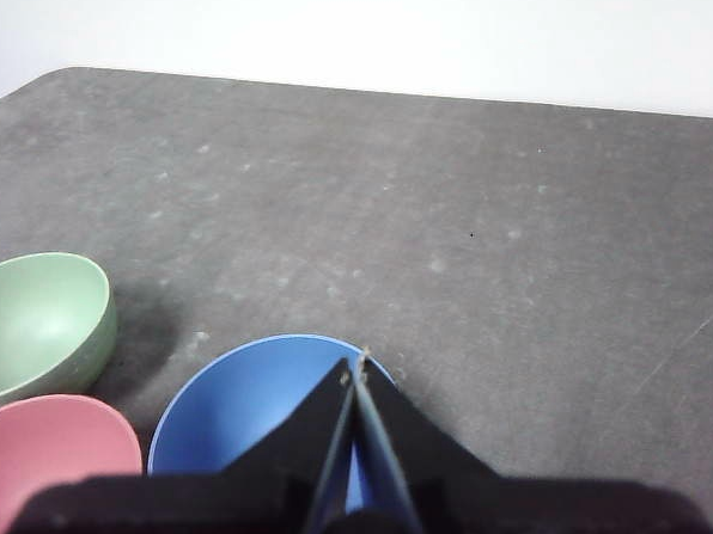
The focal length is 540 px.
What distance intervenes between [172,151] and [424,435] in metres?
0.681

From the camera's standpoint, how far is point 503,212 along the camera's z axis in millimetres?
554

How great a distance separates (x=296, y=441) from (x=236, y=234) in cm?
49.1

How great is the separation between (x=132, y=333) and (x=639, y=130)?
0.604m

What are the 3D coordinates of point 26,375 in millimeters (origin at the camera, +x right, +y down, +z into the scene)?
(-273, 90, 449)

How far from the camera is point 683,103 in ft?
2.176

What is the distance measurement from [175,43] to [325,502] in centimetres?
90.3

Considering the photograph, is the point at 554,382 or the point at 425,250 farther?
the point at 425,250

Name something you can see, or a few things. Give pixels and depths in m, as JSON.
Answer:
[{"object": "red bowl", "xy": [41, 472], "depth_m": 0.359}, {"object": "green bowl", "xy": [29, 323], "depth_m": 0.469}]

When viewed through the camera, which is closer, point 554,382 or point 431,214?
point 554,382

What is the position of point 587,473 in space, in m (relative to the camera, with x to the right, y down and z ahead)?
(0.149, 0.133, 0.349)

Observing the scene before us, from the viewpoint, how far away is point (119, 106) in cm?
80.9

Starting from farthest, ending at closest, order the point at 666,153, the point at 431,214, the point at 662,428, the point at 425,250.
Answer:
the point at 666,153
the point at 431,214
the point at 425,250
the point at 662,428

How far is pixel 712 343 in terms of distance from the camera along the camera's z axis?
41.5cm

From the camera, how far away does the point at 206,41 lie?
32.71 inches

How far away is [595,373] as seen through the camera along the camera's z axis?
0.404 m

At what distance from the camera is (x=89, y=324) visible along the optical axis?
0.466 m

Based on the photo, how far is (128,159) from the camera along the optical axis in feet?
2.271
